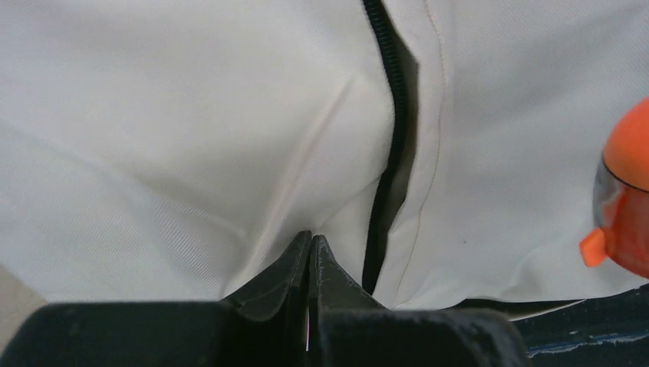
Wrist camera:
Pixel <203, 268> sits 16.1 centimetres from the camera.
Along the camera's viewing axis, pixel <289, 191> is 14.3 centimetres out.
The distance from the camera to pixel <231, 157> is 13.4 centimetres.
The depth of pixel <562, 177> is 17.9 centimetres.
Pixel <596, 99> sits 15.9 centimetres from the camera.
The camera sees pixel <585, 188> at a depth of 18.3 centimetres.
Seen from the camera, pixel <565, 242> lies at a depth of 21.0 centimetres.
